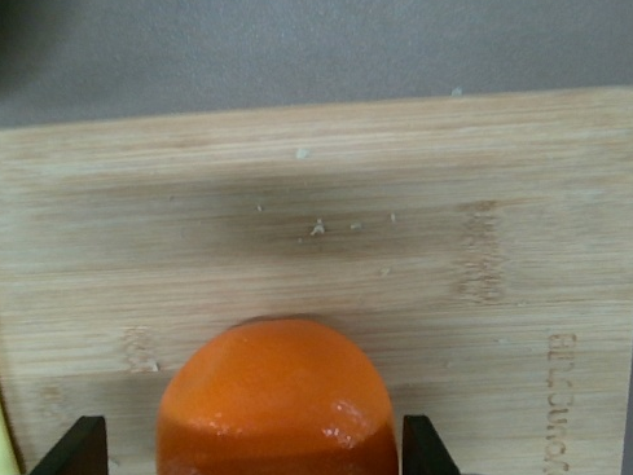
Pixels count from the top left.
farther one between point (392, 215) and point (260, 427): Point (392, 215)
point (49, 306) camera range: 17.3 cm
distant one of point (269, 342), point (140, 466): Point (140, 466)
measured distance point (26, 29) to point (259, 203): 10.0 cm
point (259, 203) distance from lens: 16.8 cm
